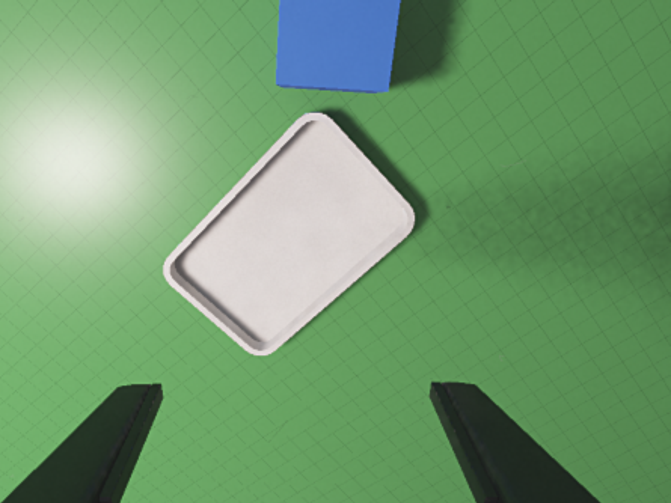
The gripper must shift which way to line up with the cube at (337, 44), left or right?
Right, no doubt.

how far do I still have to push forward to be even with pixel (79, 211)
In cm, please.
12.7 cm or so.

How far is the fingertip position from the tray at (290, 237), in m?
I'd put it at 0.121 m.

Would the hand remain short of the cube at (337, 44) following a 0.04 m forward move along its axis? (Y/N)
Y.

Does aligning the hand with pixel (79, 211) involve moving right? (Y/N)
N.

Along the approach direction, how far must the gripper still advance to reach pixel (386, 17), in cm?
About 8.5 cm along the axis.

